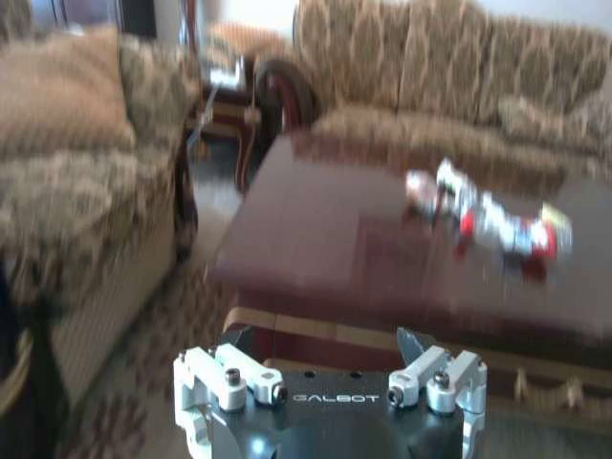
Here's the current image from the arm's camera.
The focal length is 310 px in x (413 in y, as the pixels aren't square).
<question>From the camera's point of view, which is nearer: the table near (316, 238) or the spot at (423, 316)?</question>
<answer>The spot at (423, 316) is nearer.</answer>
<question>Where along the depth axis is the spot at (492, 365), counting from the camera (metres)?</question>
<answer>Roughly 0.538 metres.</answer>
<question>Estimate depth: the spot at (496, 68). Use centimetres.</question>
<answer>Roughly 197.5 centimetres from the viewpoint.</answer>
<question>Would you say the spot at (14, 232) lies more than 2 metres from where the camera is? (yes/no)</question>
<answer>No</answer>
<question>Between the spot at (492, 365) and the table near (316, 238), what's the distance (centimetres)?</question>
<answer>About 35.9 centimetres, straight-line.</answer>
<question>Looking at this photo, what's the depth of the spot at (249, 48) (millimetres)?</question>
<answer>Around 1879 millimetres.</answer>
